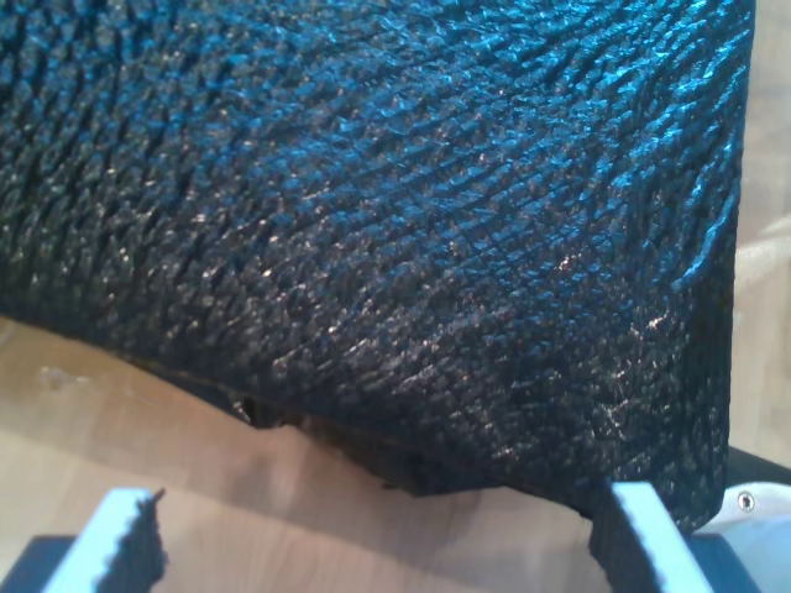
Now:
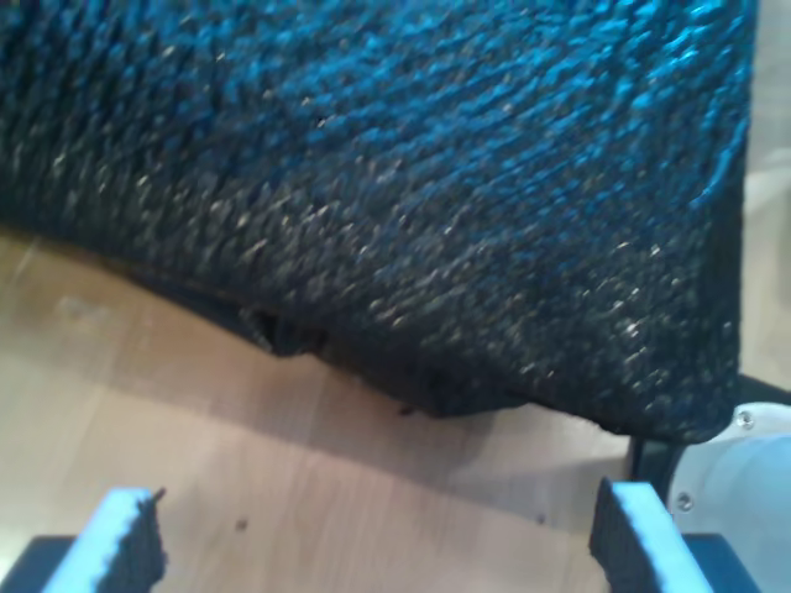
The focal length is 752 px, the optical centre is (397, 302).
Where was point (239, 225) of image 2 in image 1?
[202, 308]
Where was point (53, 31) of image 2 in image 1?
[24, 119]
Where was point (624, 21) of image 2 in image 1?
[605, 101]
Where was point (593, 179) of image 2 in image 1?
[570, 260]
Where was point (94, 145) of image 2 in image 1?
[59, 229]
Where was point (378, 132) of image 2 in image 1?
[347, 214]
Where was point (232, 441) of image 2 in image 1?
[207, 518]
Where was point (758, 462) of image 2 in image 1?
[757, 547]
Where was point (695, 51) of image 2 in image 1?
[679, 129]
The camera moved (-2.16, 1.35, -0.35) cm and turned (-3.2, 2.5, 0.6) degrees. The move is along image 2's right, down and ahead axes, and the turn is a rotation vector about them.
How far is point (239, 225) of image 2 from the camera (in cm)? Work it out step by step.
Match in image 1: (202, 308)
Lens distortion: small
With the camera's turn undone = (202, 308) rotated by (3.2, -2.5, -0.6) degrees = (166, 268)
Disparity in x = 166 − 239 = -73 px
Pixels from centre = 166 − 397 = -231 px
Depth = (focal length × move right − pixels from centre × move ahead) / disparity = (752 × (-2.16) − (-231) × (-0.35)) / (-73) = (-1624.32 − 80.85) / (-73) = -1705.17 / (-73) = 23.4 cm
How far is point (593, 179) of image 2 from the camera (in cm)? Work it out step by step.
Match in image 1: (570, 260)
Lens distortion: small
With the camera's turn undone = (570, 260) rotated by (3.2, -2.5, -0.6) degrees = (536, 217)
Disparity in x = 536 − 593 = -57 px
Pixels from centre = 536 − 397 = 139 px
Depth = (focal length × move right − pixels from centre × move ahead) / disparity = (752 × (-2.16) − 139 × (-0.35)) / (-57) = (-1624.32 − (-48.65)) / (-57) = -1575.67 / (-57) = 27.6 cm
